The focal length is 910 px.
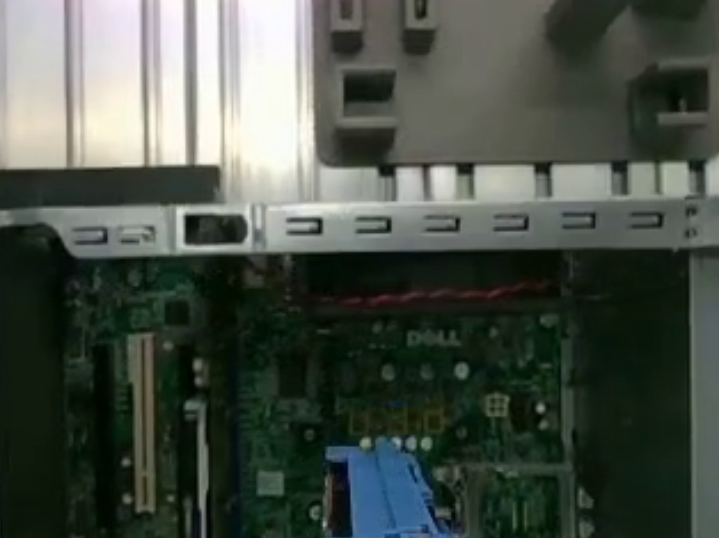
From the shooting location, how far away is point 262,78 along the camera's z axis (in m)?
0.47

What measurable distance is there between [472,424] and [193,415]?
14.3 centimetres

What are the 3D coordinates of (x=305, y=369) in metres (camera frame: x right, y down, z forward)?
(-0.026, 0.050, 0.444)

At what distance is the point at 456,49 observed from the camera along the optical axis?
471mm

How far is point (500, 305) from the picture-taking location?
0.45m

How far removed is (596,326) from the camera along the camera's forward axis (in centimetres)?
42.2

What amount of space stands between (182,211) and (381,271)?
172 mm

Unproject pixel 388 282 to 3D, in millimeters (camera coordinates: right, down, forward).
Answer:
(14, 7, 448)

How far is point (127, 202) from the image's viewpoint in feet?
1.00

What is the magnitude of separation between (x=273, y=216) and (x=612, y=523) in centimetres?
21.1

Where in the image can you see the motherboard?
[365,433]

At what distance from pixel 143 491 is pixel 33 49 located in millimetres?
233

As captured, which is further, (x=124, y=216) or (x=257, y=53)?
(x=257, y=53)

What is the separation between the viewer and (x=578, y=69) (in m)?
0.47

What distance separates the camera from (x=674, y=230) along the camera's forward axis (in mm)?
299

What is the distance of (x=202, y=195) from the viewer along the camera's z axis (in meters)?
0.31

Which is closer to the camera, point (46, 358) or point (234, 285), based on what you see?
point (46, 358)

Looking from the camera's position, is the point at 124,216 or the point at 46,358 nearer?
the point at 124,216
